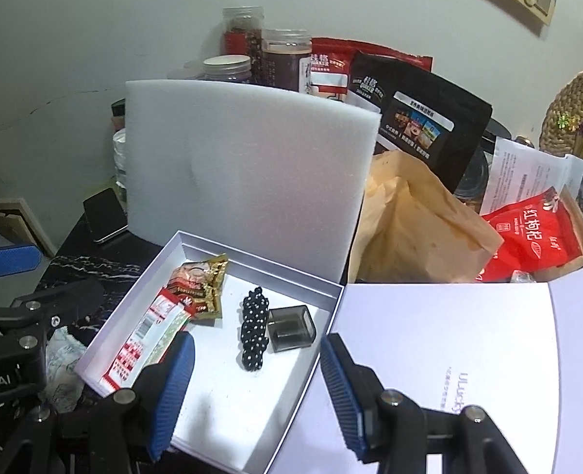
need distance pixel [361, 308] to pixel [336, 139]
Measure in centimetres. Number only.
16.7
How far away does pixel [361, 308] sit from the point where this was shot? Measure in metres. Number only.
0.297
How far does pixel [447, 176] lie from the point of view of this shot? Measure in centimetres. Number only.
24.6
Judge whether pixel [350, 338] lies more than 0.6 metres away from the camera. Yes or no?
no
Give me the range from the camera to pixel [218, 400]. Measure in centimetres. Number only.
28.4
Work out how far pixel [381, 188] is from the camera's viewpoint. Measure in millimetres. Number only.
287
